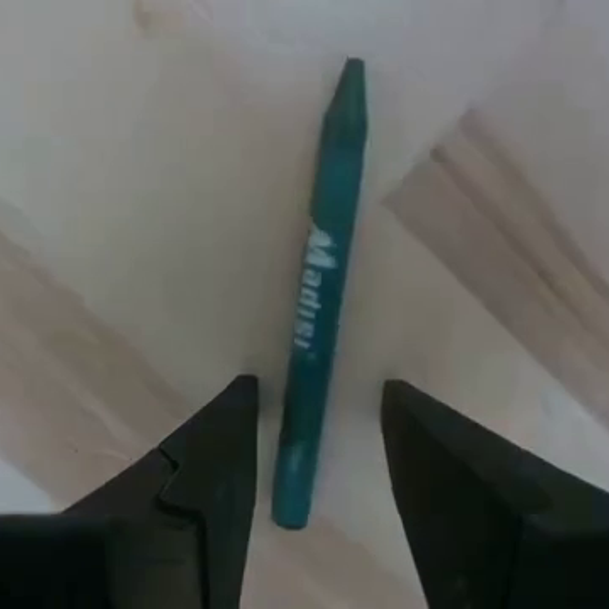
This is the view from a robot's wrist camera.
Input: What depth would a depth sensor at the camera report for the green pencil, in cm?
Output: 9.8
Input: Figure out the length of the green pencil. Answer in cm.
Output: 8.7
